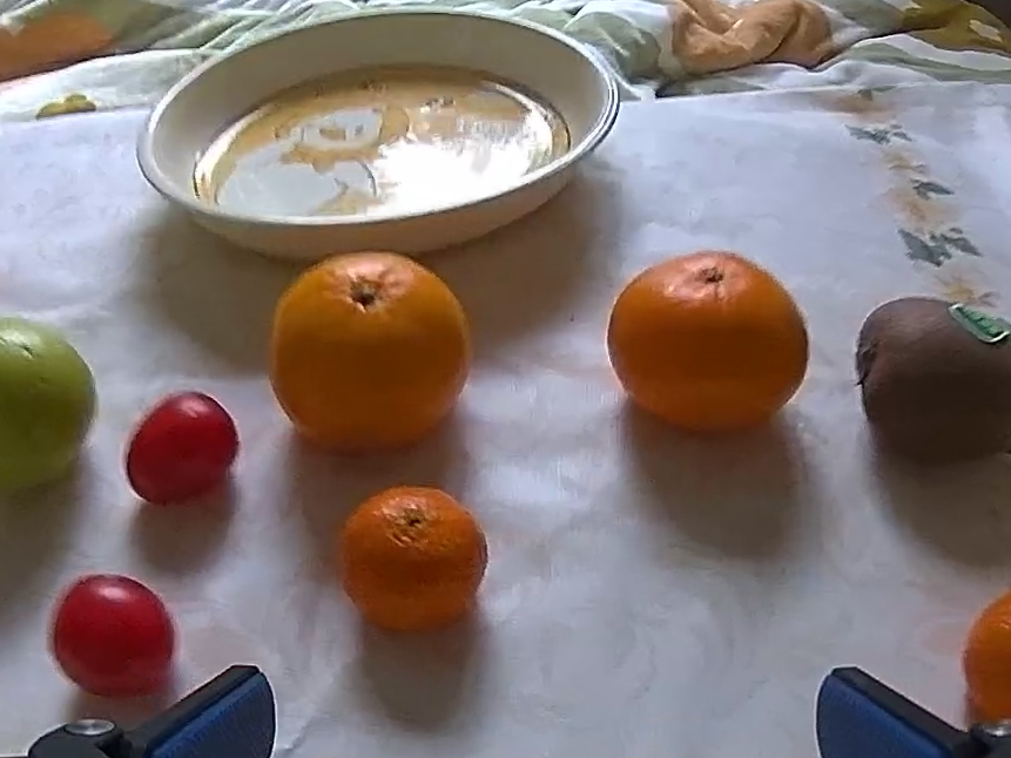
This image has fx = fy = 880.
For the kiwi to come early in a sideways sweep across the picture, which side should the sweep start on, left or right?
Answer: right
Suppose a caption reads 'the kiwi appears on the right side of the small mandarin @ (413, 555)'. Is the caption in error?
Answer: no
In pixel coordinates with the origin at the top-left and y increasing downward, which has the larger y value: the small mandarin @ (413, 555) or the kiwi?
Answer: the small mandarin
